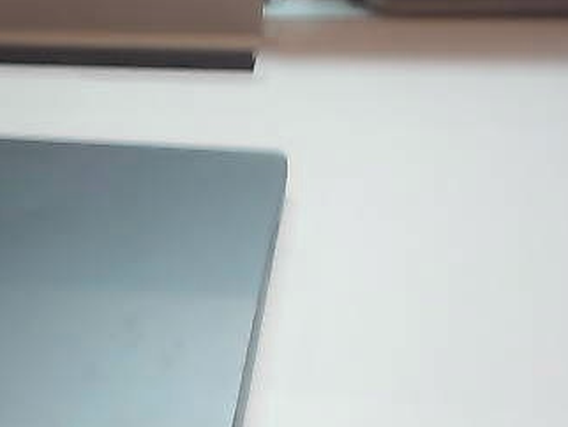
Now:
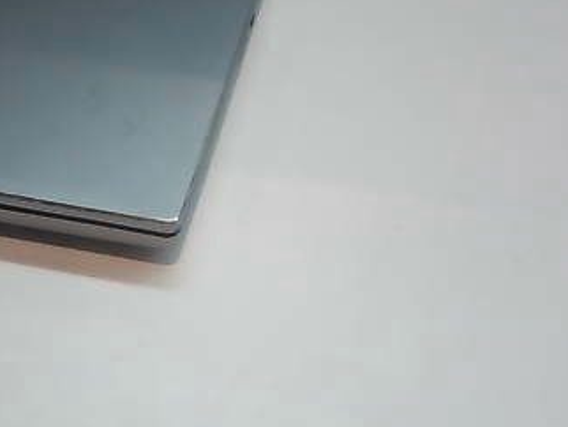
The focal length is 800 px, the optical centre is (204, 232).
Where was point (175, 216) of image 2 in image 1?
out of view
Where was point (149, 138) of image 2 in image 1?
[187, 372]
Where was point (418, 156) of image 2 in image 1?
[463, 360]
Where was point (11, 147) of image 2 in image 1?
[50, 395]
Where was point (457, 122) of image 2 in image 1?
[497, 319]
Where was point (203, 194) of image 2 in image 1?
[247, 424]
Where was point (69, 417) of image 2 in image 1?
out of view
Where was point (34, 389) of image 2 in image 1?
out of view
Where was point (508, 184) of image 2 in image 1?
[561, 385]
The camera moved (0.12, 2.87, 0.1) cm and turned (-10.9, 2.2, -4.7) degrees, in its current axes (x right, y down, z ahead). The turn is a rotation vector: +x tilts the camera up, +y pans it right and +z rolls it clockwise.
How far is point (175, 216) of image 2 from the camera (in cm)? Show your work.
Match in image 1: out of view, so can't triangulate
Estimated depth ≈ 26.3 cm
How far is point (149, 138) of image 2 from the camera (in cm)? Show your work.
Match in image 1: (187, 372)
Lens distortion: small
With the camera's turn undone = (187, 372) rotated by (10.9, -2.2, 4.7) degrees = (152, 216)
Shift in y = 216 − 138 = 78 px
Pixels from centre = 216 − 232 = -16 px
Depth = (focal length × move down − pixels from centre × move ahead) / shift = (800 × 2.87 − (-16) × 0.1) / 78 = (2296 − (-1.6)) / 78 = 2297.6 / 78 = 29.5 cm
